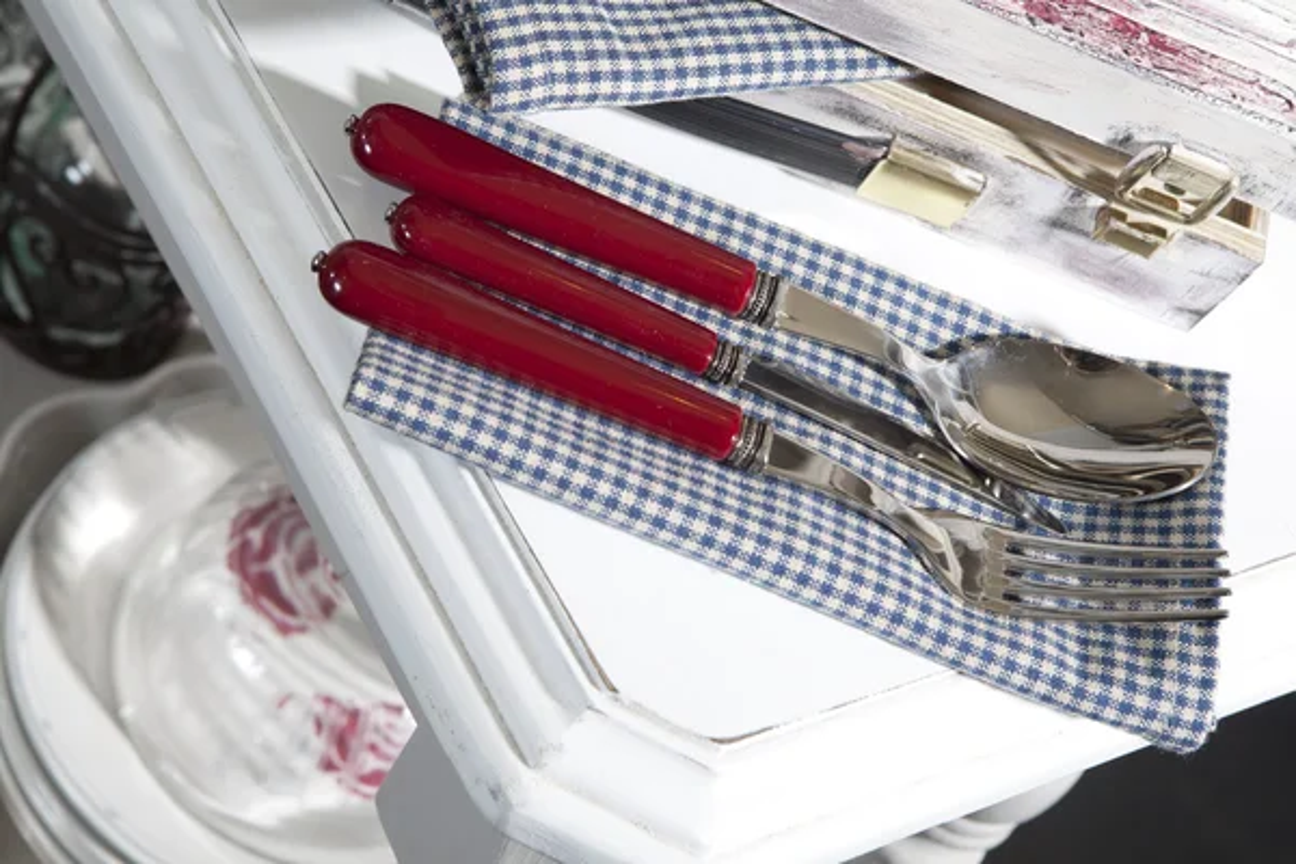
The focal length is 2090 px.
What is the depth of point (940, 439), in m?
0.49
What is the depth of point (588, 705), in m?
0.44
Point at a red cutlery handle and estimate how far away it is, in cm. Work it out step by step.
Pixel: (521, 344)
Edges: (314, 262), (737, 439)
Size in the image = sqrt((737 - 314)**2 + (439 - 262)**2) = 459 px
Real size ~ 9.9 cm
Distance from the camera = focal length * real size / size in the image = 2090 * 9.9 / 459 = 45.1 cm
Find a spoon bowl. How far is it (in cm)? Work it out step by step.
Pixel: (1070, 422)
Edges: (916, 383), (1215, 456)
Size in the image = sqrt((1215 - 916)**2 + (456 - 383)**2) = 308 px
Real size ~ 7.2 cm
Distance from the camera = focal length * real size / size in the image = 2090 * 7.2 / 308 = 48.9 cm
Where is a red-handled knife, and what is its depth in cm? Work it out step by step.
Pixel: (672, 338)
Edges: (387, 214), (1061, 525)
Size in the image = sqrt((1061 - 387)**2 + (525 - 214)**2) = 742 px
Real size ~ 16.4 cm
Distance from the camera = focal length * real size / size in the image = 2090 * 16.4 / 742 = 46.2 cm
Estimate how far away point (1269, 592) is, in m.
0.49
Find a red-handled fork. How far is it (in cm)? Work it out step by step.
Pixel: (765, 450)
Edges: (312, 262), (1212, 618)
Size in the image = sqrt((1212 - 312)**2 + (618 - 262)**2) = 968 px
Real size ~ 21.1 cm
Distance from the camera = focal length * real size / size in the image = 2090 * 21.1 / 968 = 45.6 cm
